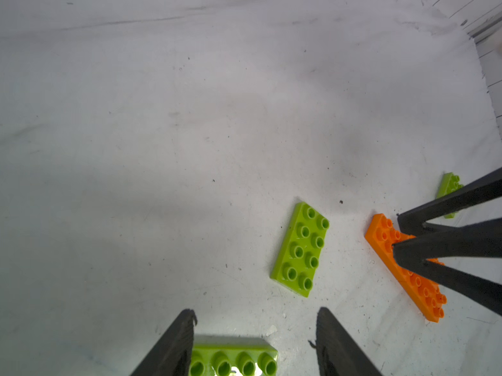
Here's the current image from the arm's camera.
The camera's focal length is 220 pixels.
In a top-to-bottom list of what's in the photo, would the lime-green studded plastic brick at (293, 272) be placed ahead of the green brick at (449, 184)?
no
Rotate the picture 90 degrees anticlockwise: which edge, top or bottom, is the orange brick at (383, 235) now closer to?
top
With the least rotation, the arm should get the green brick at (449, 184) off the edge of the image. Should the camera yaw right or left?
left
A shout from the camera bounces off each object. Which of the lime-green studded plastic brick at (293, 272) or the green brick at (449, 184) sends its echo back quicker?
the lime-green studded plastic brick
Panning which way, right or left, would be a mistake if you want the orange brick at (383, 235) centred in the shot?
left
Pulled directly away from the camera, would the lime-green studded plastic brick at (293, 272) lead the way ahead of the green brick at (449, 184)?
no
